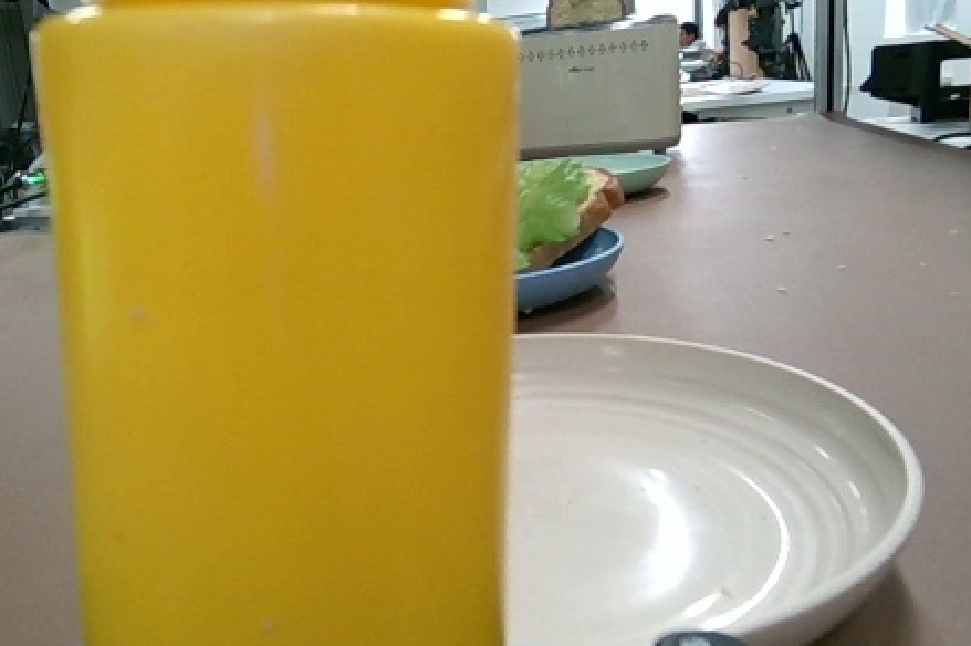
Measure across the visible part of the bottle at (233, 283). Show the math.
True span ≈ 4.3 cm
Edges: (57, 284), (511, 282)
Span in the image = √((511 - 57)² + (284 - 282)²) = 454 px
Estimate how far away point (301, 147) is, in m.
0.070
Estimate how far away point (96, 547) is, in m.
0.083
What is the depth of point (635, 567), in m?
0.214
